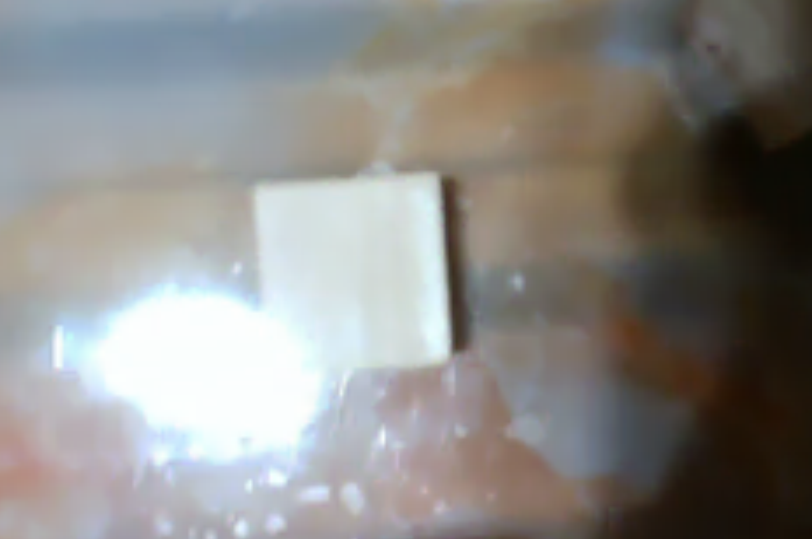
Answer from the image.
Q: Estimate the block at (351, 232)'s real width, not how big it looks in the image.
Options: 2.8 cm | 1.6 cm
A: 2.8 cm
Q: How far away does the block at (351, 232) sit from the point where this was shot?
Options: 10.0 cm | 24.4 cm | 15.6 cm
A: 24.4 cm
